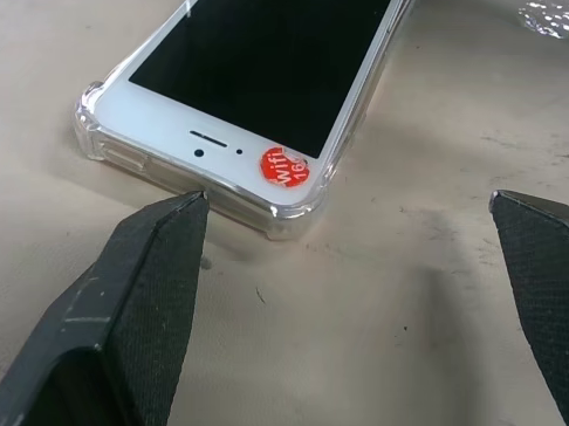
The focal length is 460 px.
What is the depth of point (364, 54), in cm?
13.1
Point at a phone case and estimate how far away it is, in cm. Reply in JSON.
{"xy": [282, 221], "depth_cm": 10.3}
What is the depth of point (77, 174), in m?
0.109
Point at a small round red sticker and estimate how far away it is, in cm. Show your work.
Position in the image: (282, 169)
Opposite edges: (262, 156), (305, 180)
Apparent size = √((305 - 262)² + (180 - 156)²) = 49 px
Physical size ≈ 1.2 cm
Depth = focal length · physical size / apparent size = 460 · 1.2 / 49 = 11.3 cm
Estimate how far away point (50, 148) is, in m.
0.111
